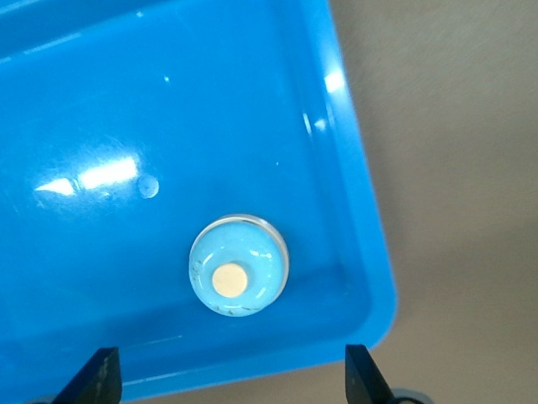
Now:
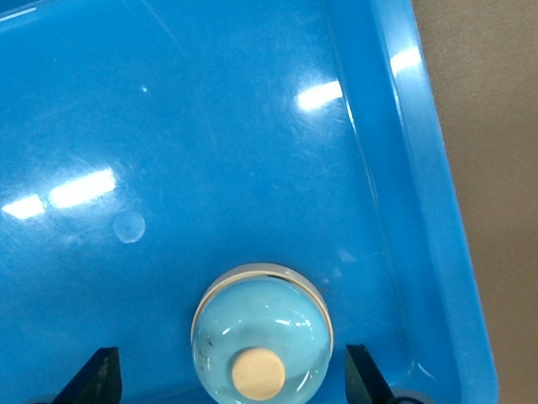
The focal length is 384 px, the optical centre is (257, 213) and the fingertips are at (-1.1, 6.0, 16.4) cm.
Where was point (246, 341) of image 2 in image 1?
[223, 261]
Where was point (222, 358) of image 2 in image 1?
[206, 271]
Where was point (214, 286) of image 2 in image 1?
[205, 228]
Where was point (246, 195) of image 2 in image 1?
[231, 164]
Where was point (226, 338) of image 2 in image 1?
[210, 259]
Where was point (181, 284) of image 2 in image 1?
[183, 228]
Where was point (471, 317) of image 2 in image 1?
[378, 251]
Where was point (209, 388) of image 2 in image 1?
[198, 292]
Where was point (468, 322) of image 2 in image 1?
[375, 254]
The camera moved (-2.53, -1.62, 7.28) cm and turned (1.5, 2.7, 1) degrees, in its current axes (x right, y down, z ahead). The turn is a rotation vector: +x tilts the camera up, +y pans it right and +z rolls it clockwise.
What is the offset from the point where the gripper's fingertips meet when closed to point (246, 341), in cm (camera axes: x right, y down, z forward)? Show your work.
In image 1: (223, 261)
Lens distortion: small
With the camera's turn undone = (223, 261) rotated by (-1.5, -2.7, -1) degrees = (205, 272)
Disparity in y = 272 − 341 = -69 px
Pixels from centre = 272 − 213 = 59 px
Depth = (focal length × move down − pixels from centre × move ahead) / disparity = (384 × (-1.62) − 59 × 7.28) / (-69) = (-622.08 − 429.52) / (-69) = -1051.6 / (-69) = 15.2 cm
Right of the camera = (x − centre x) × depth / focal length = (246 − 257) × 15.2 / 384 = -0.4 cm
Down from the camera = (y − centre y) × depth / focal length = (341 − 213) × 15.2 / 384 = 5.1 cm
Offset = (right, down, depth) − fingertips = (-0.4, 5.1, 15.2) − (-1.1, 6.0, 16.4) = (0.7, -0.9, -1.2) cm
Between the fingers? yes
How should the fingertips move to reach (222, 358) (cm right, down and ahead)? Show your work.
In image 1: (206, 271)
Lens distortion: small
With the camera's turn undone = (206, 271) rotated by (-1.5, -2.7, -1) degrees = (188, 283)
Disparity in y = 283 − 358 = -75 px
Pixels from centre = 283 − 213 = 70 px
Depth = (focal length × move down − pixels from centre × move ahead) / disparity = (384 × (-1.62) − 70 × 7.28) / (-75) = (-622.08 − 509.6) / (-75) = -1131.68 / (-75) = 15.1 cm
Right of the camera = (x − centre x) × depth / focal length = (222 − 257) × 15.1 / 384 = -1.4 cm
Down from the camera = (y − centre y) × depth / focal length = (358 − 213) × 15.1 / 384 = 5.7 cm
Offset = (right, down, depth) − fingertips = (-1.4, 5.7, 15.1) − (-1.1, 6.0, 16.4) = (-0.3, -0.3, -1.3) cm
Between the fingers? yes
